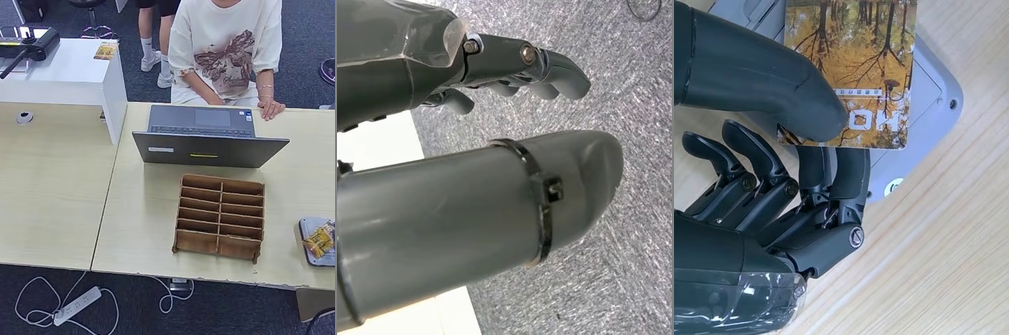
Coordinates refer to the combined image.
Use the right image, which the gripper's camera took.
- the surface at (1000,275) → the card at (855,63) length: 20 cm.
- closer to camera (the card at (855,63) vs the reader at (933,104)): The card.
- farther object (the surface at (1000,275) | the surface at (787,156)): The surface at (1000,275).
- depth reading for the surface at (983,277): 23 cm.
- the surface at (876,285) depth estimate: 22 cm.
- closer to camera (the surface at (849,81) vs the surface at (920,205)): The surface at (849,81).
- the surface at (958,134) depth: 20 cm.
